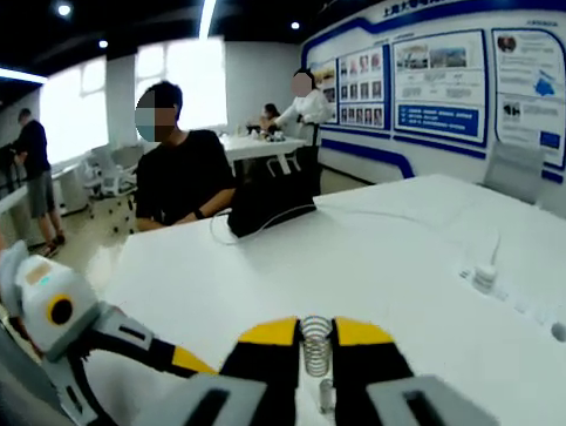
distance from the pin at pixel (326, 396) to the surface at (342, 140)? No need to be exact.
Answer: That's roughly 3.8 m.
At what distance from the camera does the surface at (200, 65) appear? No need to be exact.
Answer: It's 3.7 m away.
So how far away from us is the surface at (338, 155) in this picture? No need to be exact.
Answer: I'd estimate 3.9 m.
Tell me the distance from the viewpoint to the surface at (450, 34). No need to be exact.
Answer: The depth is 1.4 m.
